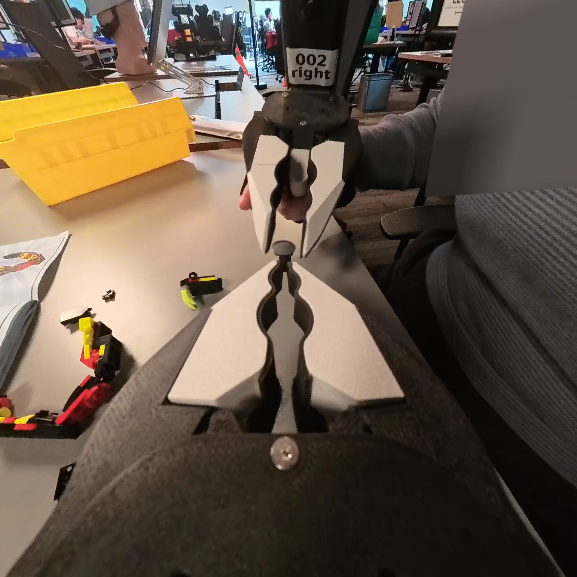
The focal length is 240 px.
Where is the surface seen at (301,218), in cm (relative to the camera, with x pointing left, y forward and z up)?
(-1.4, 25.7, 7.5)

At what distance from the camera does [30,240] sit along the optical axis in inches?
12.60

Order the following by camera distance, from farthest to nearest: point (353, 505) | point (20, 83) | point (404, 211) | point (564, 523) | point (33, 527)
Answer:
point (20, 83), point (404, 211), point (564, 523), point (33, 527), point (353, 505)

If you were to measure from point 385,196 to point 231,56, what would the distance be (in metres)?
1.734

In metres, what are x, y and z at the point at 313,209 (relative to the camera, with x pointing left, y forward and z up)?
(-0.017, 0.163, 0.053)

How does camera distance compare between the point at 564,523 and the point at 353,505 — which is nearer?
the point at 353,505

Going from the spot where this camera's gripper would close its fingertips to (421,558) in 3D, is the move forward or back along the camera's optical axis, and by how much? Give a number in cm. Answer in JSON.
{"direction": "back", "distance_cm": 11.4}

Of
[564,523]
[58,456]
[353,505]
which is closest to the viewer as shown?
[353,505]

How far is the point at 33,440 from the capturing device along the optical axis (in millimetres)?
160

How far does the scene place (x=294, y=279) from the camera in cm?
12.3

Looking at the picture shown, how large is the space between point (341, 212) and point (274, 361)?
1610 mm

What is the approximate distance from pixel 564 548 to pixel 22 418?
41.0 cm

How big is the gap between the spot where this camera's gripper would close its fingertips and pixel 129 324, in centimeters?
17.0

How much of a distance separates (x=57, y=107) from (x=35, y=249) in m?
0.366

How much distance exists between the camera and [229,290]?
252 millimetres

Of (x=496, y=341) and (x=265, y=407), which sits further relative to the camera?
(x=496, y=341)

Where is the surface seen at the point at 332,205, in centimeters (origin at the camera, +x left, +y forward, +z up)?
(-3.1, 17.1, 5.9)

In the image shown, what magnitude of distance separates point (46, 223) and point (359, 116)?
4.126m

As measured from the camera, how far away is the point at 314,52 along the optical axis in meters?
0.181

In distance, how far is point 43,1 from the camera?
5.648 ft

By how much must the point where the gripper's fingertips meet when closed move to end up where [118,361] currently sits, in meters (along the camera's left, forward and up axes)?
(0.134, 0.038, -0.072)

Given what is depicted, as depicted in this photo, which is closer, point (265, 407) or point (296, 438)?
point (296, 438)

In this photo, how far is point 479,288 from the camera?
220 mm

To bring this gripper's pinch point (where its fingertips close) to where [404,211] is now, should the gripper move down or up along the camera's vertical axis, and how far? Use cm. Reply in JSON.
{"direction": "up", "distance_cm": 14.2}

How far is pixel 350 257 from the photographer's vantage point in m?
0.285

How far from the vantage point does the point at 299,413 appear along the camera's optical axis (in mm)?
169

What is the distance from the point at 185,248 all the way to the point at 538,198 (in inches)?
12.74
